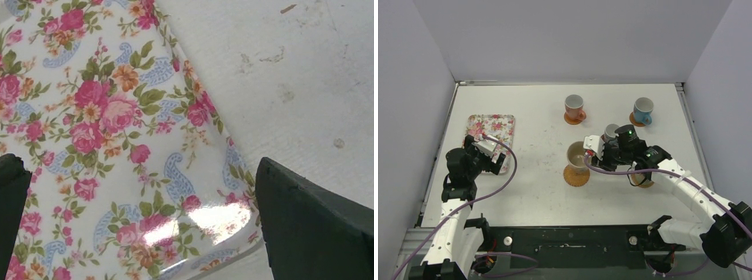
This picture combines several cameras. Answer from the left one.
(1) Guess how far pixel 29,83 is from the lens.
1) 33.3 centimeters
2) 22.3 centimeters
3) 14.9 centimeters
Solution: 1) 33.3 centimeters
(2) Say which is more distant from the camera: pixel 336,250 or the floral tray near 86,107.
1) pixel 336,250
2) the floral tray near 86,107
Solution: 2) the floral tray near 86,107
(3) Estimate how far the floral tray near 86,107 lies from pixel 10,142 in the physical scene.
1) 4.8 centimeters
2) 7.7 centimeters
Solution: 2) 7.7 centimeters
(4) I'd like the distance from the camera to pixel 97,8.
1) 102.5 centimeters
2) 58.7 centimeters
3) 33.6 centimeters
Solution: 3) 33.6 centimeters
(5) Estimate how far from the lens pixel 10,142 is.
1) 32.1 centimeters
2) 15.7 centimeters
Solution: 1) 32.1 centimeters
(6) How far from pixel 185,137 is pixel 336,250?
1) 10.2 centimeters
2) 5.1 centimeters
3) 20.4 centimeters
4) 41.0 centimeters
Solution: 3) 20.4 centimeters
(7) How long would a straight line from pixel 62,47 to pixel 334,21 be?
1) 22.3 centimeters
2) 33.3 centimeters
3) 49.8 centimeters
4) 74.4 centimeters
Solution: 1) 22.3 centimeters
(8) what depth is pixel 334,21 at
1) 9.1 centimeters
2) 28.6 centimeters
3) 13.3 centimeters
4) 19.5 centimeters
Solution: 2) 28.6 centimeters
